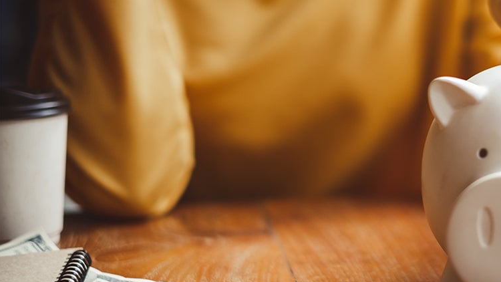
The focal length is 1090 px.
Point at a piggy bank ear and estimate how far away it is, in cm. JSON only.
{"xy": [452, 97], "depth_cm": 61.9}
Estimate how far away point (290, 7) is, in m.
0.92
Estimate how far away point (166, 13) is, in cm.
88.0
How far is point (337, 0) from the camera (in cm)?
92.3
